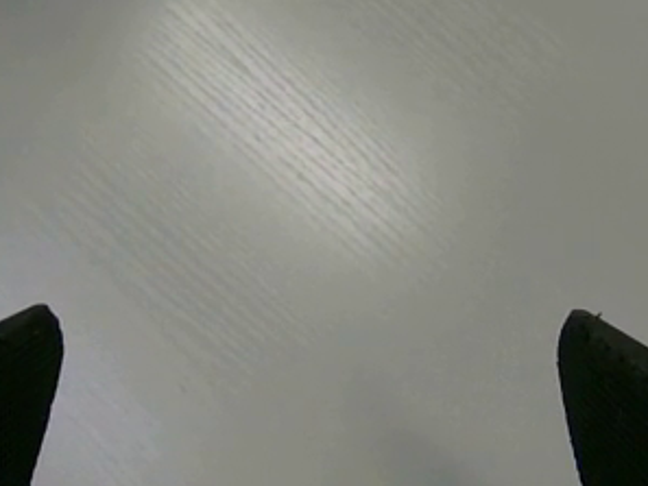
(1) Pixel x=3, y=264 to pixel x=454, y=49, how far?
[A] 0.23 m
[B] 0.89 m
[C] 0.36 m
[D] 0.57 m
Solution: [A] 0.23 m
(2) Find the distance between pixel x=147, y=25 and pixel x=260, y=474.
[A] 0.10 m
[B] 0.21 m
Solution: [B] 0.21 m
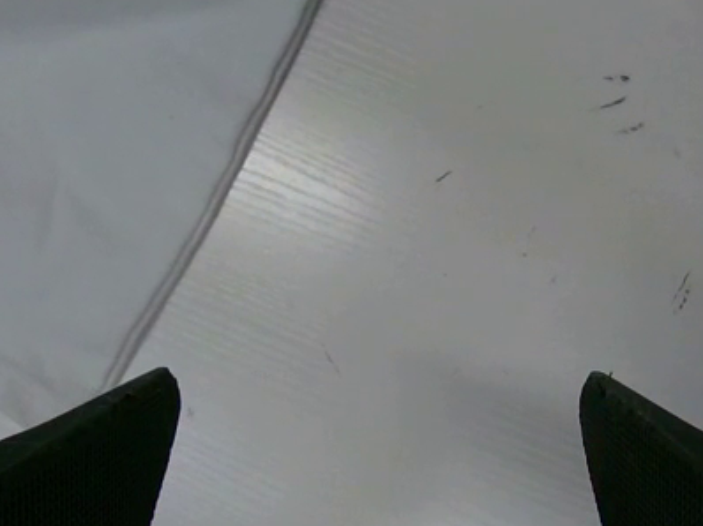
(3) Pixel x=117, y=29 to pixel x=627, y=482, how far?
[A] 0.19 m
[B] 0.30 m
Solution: [B] 0.30 m
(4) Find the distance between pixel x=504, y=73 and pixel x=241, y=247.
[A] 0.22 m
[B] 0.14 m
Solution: [B] 0.14 m
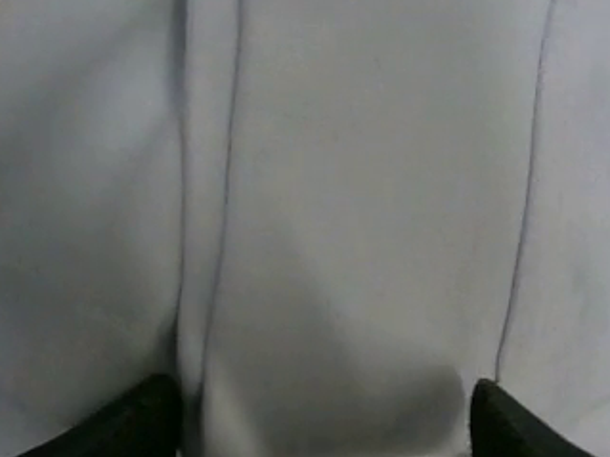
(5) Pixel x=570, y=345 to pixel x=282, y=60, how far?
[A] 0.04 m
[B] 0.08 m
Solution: [B] 0.08 m
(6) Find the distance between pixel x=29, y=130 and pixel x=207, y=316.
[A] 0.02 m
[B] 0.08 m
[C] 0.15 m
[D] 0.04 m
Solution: [D] 0.04 m
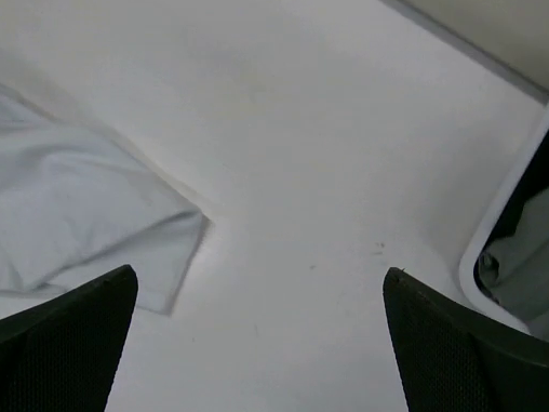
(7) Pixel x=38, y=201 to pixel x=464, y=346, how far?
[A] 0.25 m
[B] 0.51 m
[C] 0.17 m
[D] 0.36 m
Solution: [B] 0.51 m
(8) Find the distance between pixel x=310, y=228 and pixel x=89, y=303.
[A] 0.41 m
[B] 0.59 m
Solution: [A] 0.41 m
